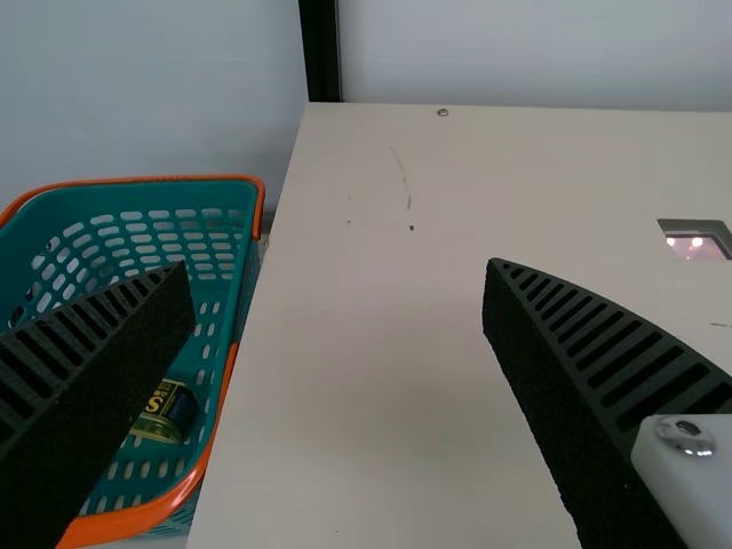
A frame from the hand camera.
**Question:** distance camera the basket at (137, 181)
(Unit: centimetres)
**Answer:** It's about 53.6 cm away.

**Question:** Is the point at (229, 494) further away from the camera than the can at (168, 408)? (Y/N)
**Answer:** N

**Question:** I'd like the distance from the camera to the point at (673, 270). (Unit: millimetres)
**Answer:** Its depth is about 376 mm.

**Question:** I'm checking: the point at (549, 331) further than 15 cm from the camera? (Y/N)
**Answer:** N

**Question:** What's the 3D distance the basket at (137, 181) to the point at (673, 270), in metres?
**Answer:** It's about 0.571 m.

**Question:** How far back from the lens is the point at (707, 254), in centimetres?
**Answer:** 38.8 cm or so.

